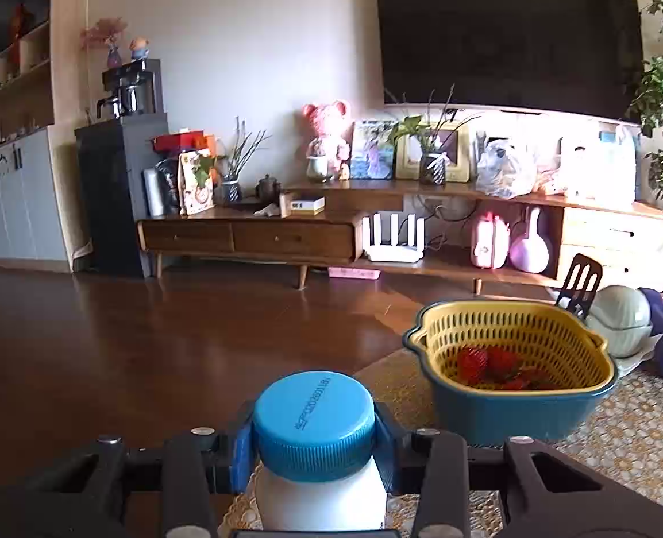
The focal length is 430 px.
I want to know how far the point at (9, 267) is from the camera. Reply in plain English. Its depth is about 2.73 metres.
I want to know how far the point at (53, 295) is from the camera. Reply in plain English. Its depth is about 2.11 metres.
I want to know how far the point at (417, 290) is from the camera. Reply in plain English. Its depth is about 1.88 metres.
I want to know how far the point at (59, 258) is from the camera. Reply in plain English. Its depth is about 2.46 metres.
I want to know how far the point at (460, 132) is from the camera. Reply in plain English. Its depth is about 1.79 metres.
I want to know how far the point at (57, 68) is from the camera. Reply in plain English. Its depth is about 2.10 metres.
